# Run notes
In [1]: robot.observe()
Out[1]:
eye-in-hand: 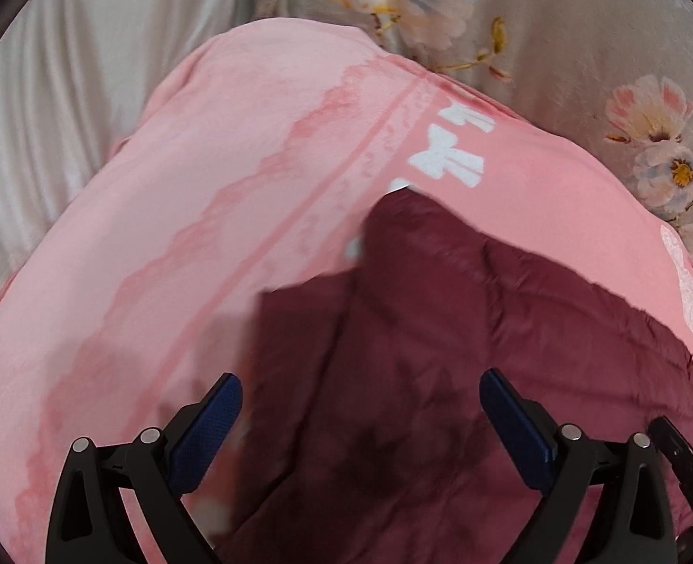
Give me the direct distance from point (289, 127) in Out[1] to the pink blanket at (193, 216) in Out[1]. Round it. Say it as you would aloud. fifteen centimetres
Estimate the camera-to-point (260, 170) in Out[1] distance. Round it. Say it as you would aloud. twenty-seven centimetres
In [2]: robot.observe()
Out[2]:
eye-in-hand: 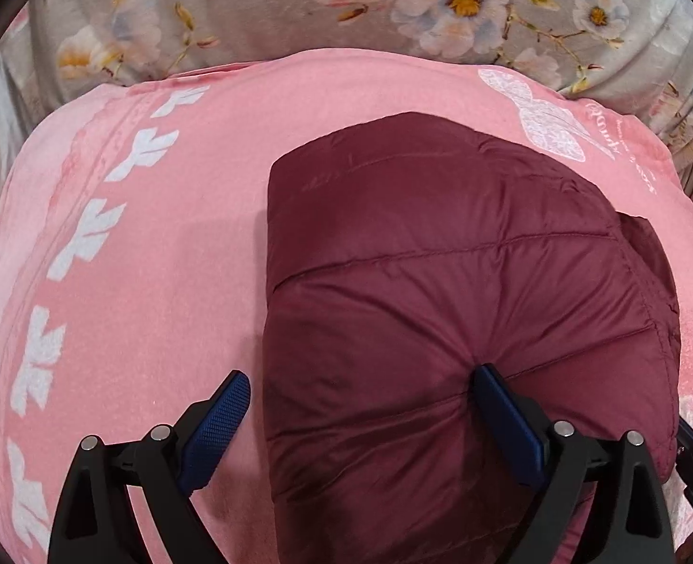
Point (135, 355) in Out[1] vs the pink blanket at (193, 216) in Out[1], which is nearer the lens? point (135, 355) in Out[1]
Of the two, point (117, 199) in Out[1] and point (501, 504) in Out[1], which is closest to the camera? point (501, 504) in Out[1]
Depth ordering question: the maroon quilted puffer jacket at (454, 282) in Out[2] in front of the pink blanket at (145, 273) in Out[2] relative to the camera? yes
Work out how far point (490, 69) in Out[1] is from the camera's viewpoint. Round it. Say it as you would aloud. thirty-six centimetres
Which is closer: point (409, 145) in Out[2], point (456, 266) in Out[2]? point (456, 266) in Out[2]
